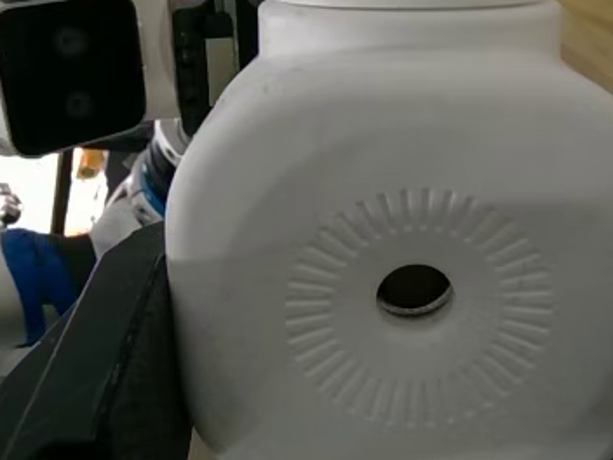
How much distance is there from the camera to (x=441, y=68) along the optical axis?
0.07m

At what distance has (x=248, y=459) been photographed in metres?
0.09

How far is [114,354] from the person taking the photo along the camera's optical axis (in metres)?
0.07

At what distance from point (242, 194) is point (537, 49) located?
0.04 m

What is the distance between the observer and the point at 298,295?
78mm

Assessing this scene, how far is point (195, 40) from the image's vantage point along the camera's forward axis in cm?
20.5

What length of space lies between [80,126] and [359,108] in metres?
0.15

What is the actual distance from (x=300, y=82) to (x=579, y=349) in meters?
0.04

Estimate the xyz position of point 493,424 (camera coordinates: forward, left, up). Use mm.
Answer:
(84, -23, -24)

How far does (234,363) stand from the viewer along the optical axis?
82 mm

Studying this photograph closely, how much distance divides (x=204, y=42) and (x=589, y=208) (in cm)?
15.7

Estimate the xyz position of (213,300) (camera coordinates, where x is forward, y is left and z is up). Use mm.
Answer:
(78, 10, -8)

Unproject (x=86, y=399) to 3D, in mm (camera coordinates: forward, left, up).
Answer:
(63, 20, -15)

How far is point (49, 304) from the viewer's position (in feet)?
1.16

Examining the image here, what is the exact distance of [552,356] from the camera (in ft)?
0.26

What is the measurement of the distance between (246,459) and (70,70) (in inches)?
5.65

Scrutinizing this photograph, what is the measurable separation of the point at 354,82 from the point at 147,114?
0.16 metres

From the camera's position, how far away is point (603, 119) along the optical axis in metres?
0.07
